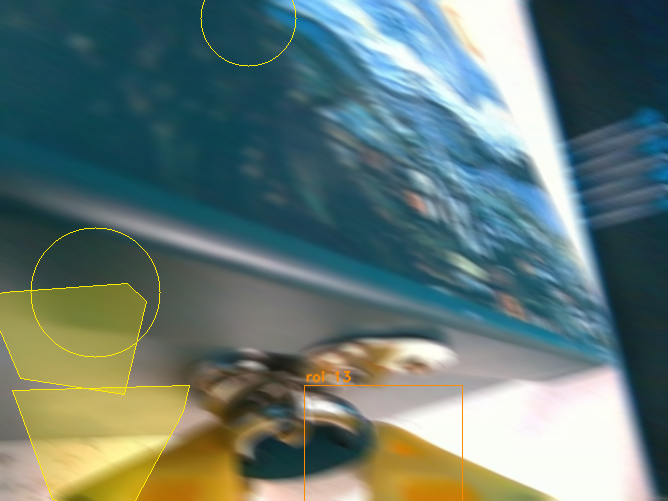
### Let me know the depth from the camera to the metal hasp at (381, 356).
It's 8 centimetres away.

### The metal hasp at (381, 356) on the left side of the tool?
no

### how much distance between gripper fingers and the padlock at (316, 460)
roughly 2 centimetres

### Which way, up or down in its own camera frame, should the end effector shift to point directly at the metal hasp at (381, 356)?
Up from the camera's view.

